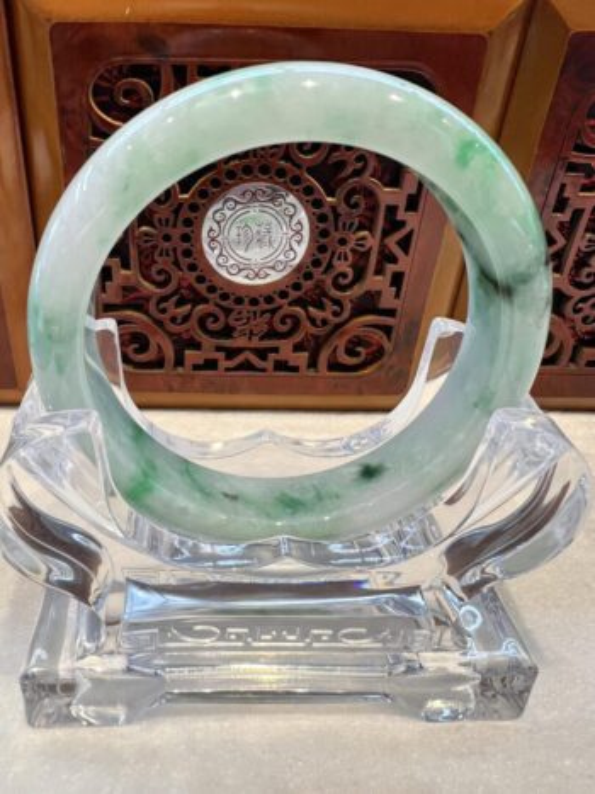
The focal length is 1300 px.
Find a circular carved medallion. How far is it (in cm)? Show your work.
Location: (255, 233)
Edge pixels: (204, 254), (305, 213)
Size in pixels = √((305 − 204)² + (254 − 213)²) = 109 px
Actual size ≈ 2.0 cm
Depth = focal length × actual size ÷ size in pixels = 1300 × 2.0 ÷ 109 = 23.9 cm
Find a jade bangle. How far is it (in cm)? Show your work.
Location: (264, 124)
Edge pixels: (34, 349), (539, 242)
Size in pixels = √((539 − 34)² + (349 − 242)²) = 516 px
Actual size ≈ 7.2 cm
Depth = focal length × actual size ÷ size in pixels = 1300 × 7.2 ÷ 516 = 18.1 cm
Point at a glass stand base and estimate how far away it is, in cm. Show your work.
Location: (281, 655)
Edge pixels: (31, 655), (526, 650)
Size in pixels = √((526 − 31)² + (655 − 650)²) = 495 px
Actual size ≈ 7.4 cm
Depth = focal length × actual size ÷ size in pixels = 1300 × 7.4 ÷ 495 = 19.4 cm
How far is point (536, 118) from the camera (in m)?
0.24
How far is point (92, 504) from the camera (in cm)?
18.3
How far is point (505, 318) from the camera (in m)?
0.19
